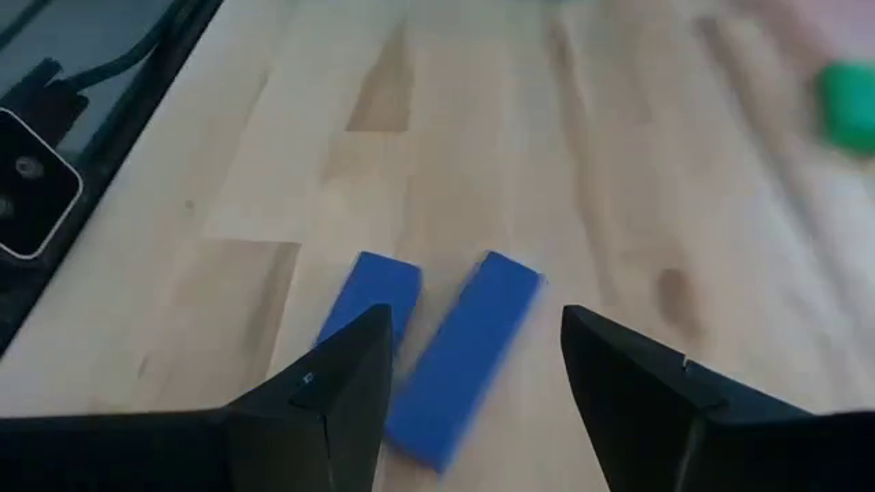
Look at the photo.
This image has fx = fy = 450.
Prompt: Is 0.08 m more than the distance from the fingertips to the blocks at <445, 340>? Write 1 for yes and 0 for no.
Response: 1

